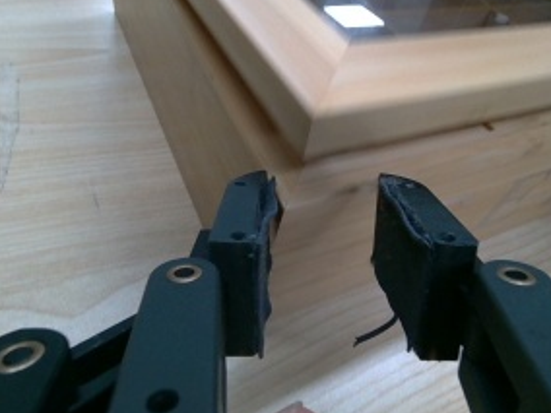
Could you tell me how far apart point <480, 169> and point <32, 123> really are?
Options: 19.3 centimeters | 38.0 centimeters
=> 19.3 centimeters
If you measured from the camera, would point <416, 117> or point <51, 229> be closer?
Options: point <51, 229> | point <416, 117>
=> point <416, 117>
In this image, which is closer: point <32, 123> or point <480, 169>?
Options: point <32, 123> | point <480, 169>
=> point <480, 169>
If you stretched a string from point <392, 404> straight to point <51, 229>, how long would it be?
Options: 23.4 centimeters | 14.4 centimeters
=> 14.4 centimeters
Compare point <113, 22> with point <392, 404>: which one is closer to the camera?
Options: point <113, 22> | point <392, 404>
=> point <392, 404>
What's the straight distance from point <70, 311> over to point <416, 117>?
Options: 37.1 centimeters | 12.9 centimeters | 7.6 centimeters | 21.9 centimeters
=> 12.9 centimeters
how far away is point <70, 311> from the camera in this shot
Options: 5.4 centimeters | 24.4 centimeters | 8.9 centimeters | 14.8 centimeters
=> 14.8 centimeters
